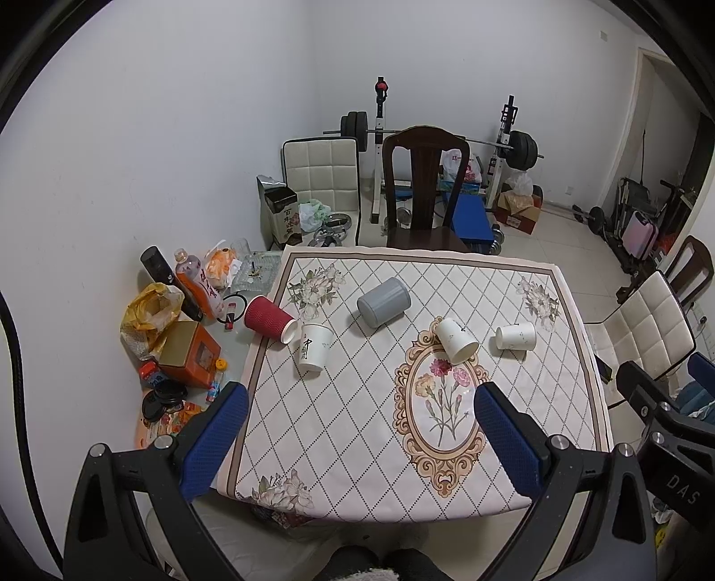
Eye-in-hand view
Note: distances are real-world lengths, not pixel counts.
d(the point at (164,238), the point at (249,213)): 52 centimetres
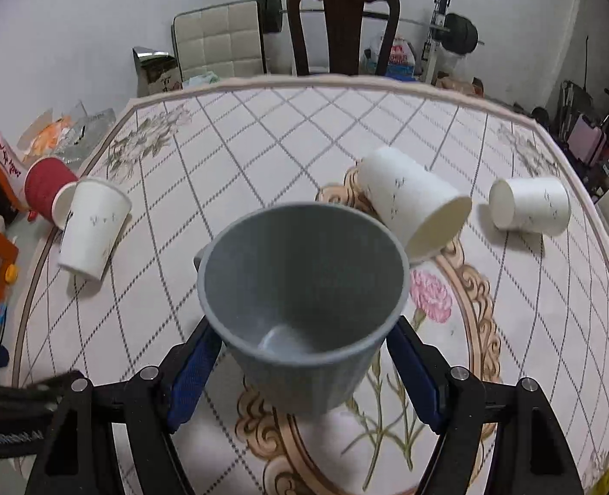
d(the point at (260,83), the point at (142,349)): 43 centimetres
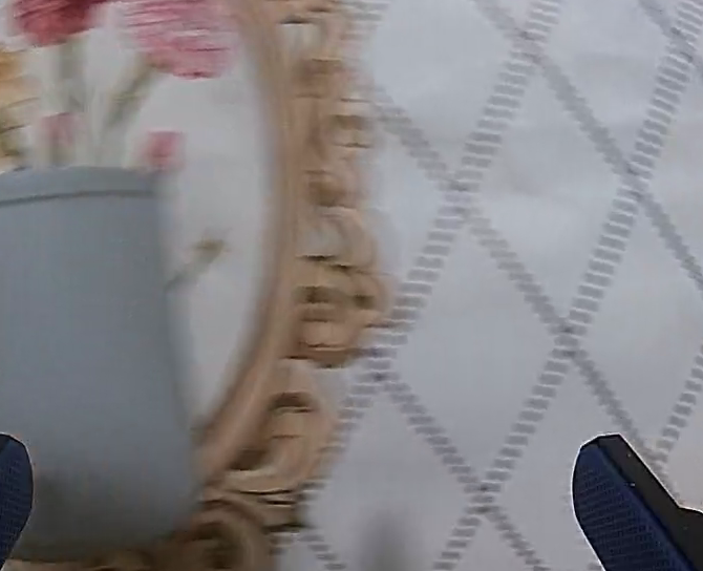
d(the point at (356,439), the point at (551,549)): 9 centimetres
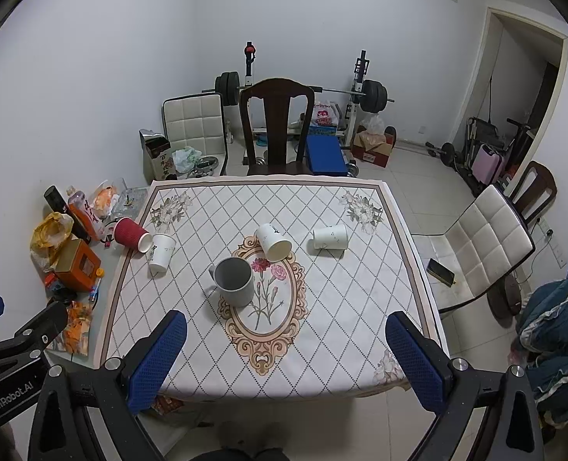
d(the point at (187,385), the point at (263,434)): 74 centimetres
